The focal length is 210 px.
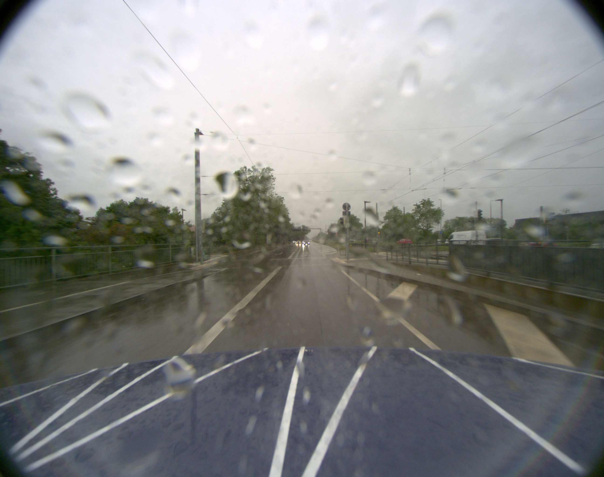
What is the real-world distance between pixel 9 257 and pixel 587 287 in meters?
15.1

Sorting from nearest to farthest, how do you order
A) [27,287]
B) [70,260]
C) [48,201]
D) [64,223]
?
[27,287] < [70,260] < [64,223] < [48,201]

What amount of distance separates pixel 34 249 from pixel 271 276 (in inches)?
332

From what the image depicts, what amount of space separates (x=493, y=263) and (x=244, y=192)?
30.6 metres

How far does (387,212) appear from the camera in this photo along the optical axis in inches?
3111

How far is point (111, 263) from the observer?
10125mm

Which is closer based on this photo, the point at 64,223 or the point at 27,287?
the point at 27,287

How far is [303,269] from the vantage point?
38.7 ft

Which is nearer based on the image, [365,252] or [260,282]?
[260,282]

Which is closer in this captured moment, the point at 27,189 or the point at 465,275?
the point at 465,275

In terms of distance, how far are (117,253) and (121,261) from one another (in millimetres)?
1731

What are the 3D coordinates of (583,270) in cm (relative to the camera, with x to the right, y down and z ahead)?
(488, 52, 369)

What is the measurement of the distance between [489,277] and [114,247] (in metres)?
16.0

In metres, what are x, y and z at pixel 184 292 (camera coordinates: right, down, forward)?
(-4.12, 1.79, 7.34)

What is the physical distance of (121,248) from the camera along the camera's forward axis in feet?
34.1

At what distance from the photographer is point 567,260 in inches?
153

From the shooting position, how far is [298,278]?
8850 mm

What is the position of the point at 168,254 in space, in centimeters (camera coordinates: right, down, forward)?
(-938, 96, 1481)

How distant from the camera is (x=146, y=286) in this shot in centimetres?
781

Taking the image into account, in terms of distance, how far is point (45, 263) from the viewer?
25.8 feet

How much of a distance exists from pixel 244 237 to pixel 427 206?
1793 inches

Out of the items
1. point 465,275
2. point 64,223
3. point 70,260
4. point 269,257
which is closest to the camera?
point 465,275

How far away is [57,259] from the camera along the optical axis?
25.9 ft
